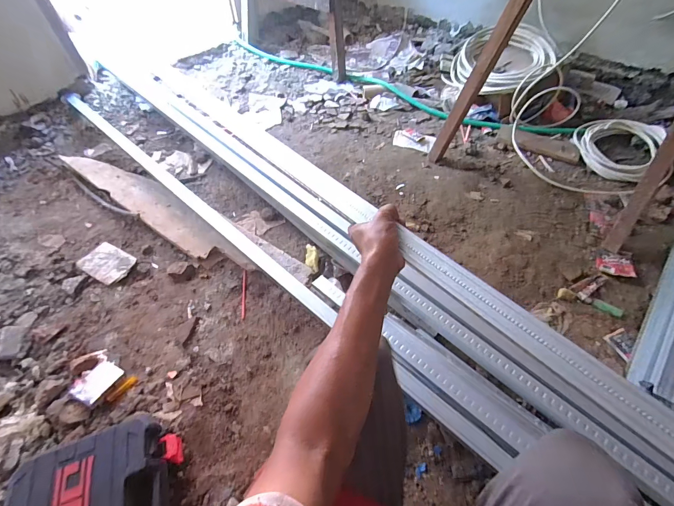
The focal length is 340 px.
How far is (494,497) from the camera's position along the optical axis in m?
0.343

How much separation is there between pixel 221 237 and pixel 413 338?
0.593 m

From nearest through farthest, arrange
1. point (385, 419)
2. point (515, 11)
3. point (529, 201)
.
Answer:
1. point (385, 419)
2. point (515, 11)
3. point (529, 201)

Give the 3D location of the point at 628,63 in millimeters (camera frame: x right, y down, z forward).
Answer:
(1200, -780, 1393)

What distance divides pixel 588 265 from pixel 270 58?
1700 millimetres

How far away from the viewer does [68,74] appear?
1.418m

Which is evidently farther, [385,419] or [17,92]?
[17,92]

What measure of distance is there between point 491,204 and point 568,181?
30.7cm

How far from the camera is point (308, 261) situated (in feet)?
3.134

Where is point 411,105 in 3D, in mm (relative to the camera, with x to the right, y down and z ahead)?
(321, -639, 1464)

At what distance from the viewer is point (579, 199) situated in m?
1.098

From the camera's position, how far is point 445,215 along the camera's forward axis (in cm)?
107.3

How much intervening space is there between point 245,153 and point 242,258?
1.692 ft

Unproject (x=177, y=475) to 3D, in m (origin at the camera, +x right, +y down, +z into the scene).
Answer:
(-0.303, 0.423, 0.644)

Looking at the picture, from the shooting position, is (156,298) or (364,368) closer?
(364,368)

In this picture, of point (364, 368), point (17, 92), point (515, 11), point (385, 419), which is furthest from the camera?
point (17, 92)

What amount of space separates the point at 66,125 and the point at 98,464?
4.606ft

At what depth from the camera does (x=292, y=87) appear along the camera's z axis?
5.243 feet

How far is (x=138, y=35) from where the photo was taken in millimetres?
1569

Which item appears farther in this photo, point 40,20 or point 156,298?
point 40,20

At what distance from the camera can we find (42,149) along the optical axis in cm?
131.4

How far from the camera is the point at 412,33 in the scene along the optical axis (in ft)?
6.117

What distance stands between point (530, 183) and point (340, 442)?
1.132m
